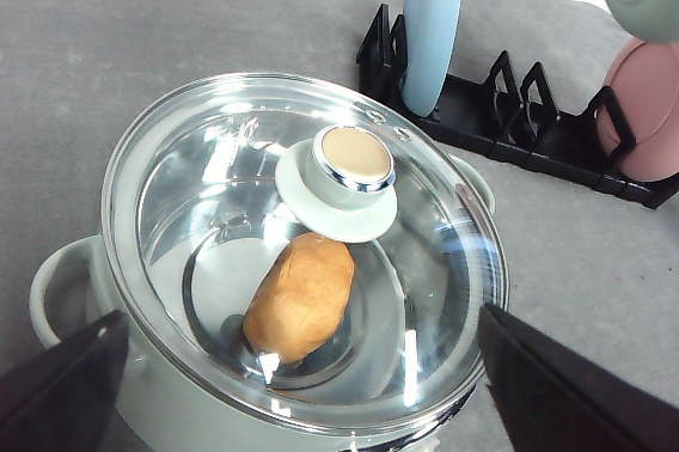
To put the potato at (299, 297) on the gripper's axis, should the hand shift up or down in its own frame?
Down.
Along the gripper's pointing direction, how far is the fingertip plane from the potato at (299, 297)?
178 millimeters forward.
